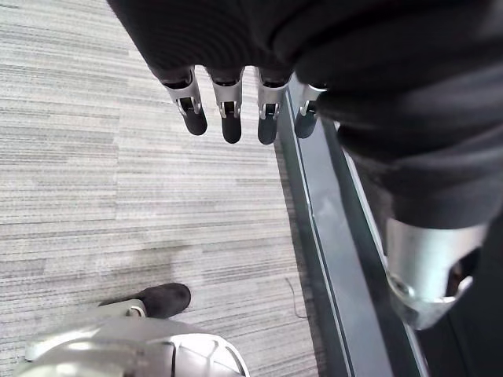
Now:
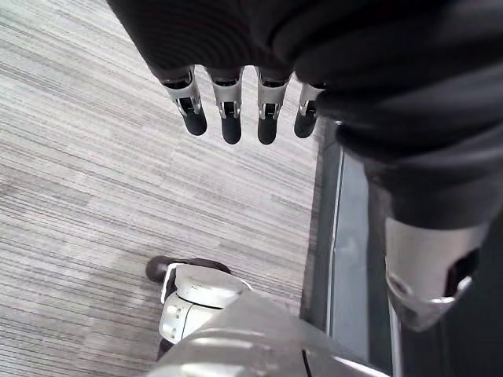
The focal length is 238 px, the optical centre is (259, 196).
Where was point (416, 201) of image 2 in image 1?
on the gripper
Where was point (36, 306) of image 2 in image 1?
out of view
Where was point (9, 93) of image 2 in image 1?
out of view
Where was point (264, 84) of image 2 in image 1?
on the gripper
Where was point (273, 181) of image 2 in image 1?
[233, 164]
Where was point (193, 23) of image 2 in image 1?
on the gripper
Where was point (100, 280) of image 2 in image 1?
hidden
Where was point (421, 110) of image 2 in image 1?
on the gripper
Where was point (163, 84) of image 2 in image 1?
on the gripper
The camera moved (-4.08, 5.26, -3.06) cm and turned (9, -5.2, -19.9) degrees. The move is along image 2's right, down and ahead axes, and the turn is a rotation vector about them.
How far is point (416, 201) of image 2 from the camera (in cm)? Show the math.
Same point in image 1: it moves with the camera, so can't triangulate
Depth ≈ 6.5 cm
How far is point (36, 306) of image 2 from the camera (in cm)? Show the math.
Same point in image 1: out of view, so can't triangulate
Depth ≈ 42.7 cm
